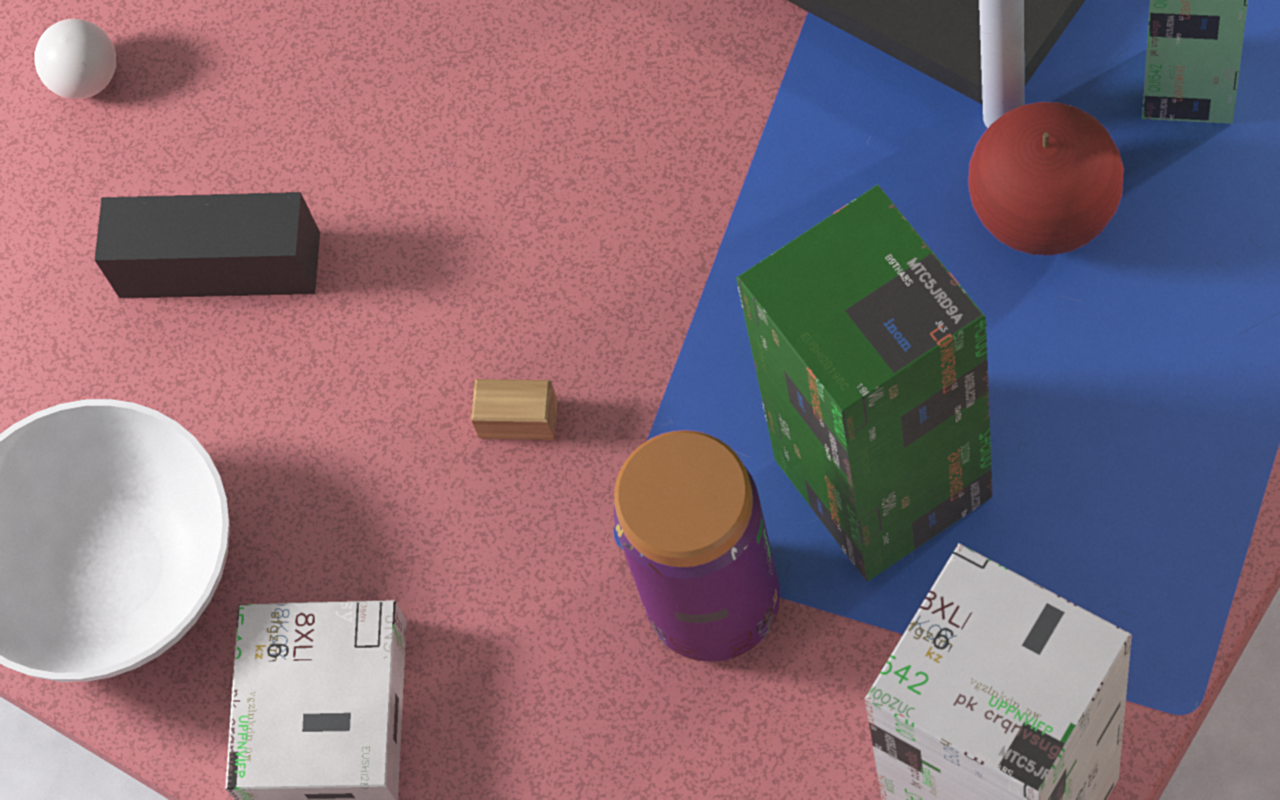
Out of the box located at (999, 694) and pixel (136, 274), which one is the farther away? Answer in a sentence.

Ranking the box located at (999, 694) and pixel (136, 274) by depth, the farther comes out as pixel (136, 274).

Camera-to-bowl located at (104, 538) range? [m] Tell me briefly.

The bowl located at (104, 538) sits 1.42 m from the camera.

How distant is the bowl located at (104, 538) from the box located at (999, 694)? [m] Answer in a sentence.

The Euclidean distance from the box located at (999, 694) to the bowl located at (104, 538) measures 0.48 m.

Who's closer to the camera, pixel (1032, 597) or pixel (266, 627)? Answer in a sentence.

Of pixel (1032, 597) and pixel (266, 627), nearest the camera position is pixel (1032, 597).

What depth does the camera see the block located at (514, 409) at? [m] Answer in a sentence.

The range from the camera to the block located at (514, 409) is 1.40 m.

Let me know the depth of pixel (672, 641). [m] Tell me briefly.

Measured from the camera, pixel (672, 641) is 1.35 m away.

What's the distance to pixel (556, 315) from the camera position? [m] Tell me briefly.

The distance between the lens and pixel (556, 315) is 1.45 m.

